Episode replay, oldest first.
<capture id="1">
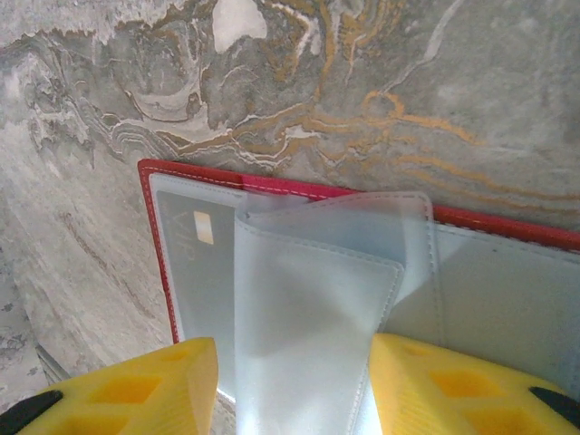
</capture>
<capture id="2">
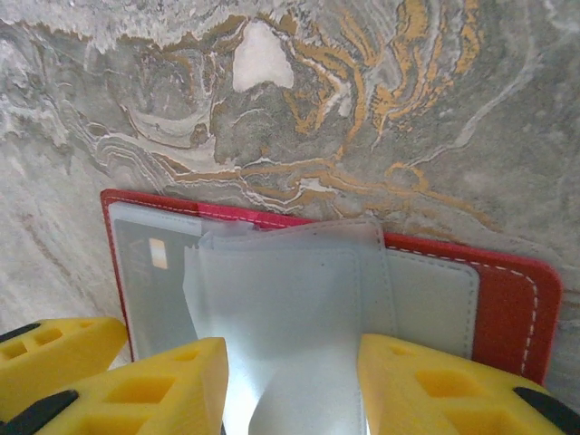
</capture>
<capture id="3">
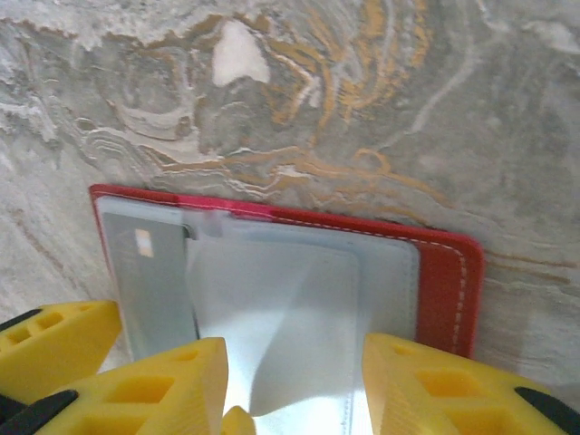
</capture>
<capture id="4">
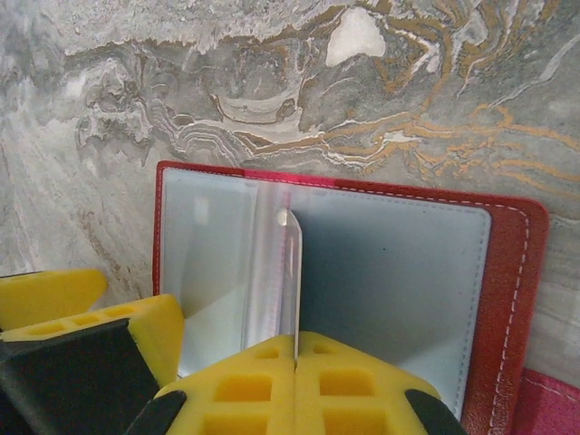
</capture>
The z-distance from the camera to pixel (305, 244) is 13 centimeters.
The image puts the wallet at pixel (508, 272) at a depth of 9 centimeters.
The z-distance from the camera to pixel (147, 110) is 19 centimeters.
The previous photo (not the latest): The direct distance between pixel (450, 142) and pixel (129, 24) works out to 12 centimeters.
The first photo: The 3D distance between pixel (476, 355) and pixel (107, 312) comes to 25 centimeters.
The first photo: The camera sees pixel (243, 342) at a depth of 12 centimeters.
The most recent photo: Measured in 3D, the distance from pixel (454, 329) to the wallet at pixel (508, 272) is 2 centimeters.
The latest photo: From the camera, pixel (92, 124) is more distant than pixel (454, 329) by 14 centimeters.
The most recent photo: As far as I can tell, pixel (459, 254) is 9 centimeters from the camera.
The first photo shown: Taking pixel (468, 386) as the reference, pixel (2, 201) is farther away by 31 centimeters.
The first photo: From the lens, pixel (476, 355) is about 8 centimeters away.
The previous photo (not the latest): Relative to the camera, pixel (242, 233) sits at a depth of 11 centimeters.
